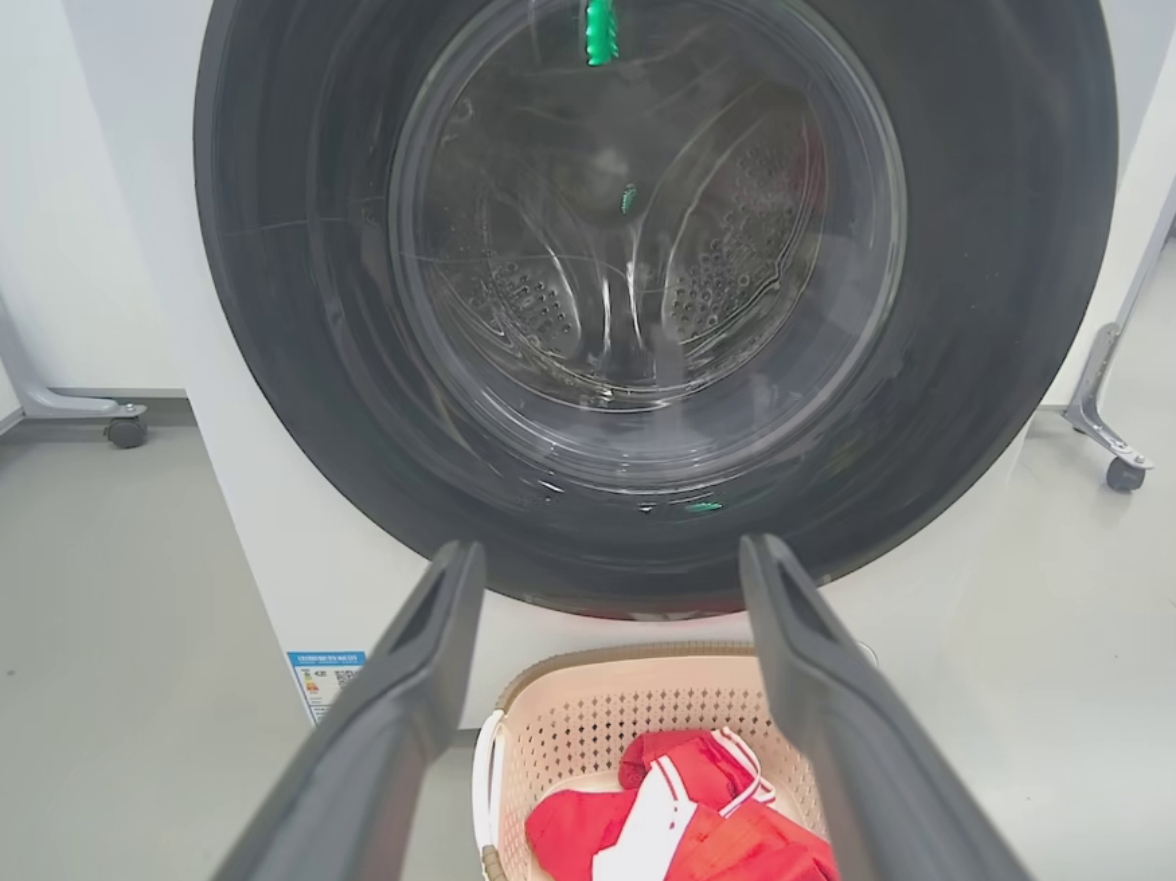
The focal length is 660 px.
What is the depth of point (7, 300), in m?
0.847
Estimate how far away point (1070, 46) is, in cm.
27.2
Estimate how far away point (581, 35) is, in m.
0.337
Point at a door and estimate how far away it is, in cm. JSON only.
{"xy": [977, 237], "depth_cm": 33.4}
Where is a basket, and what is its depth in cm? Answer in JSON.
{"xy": [604, 662], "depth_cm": 52.5}
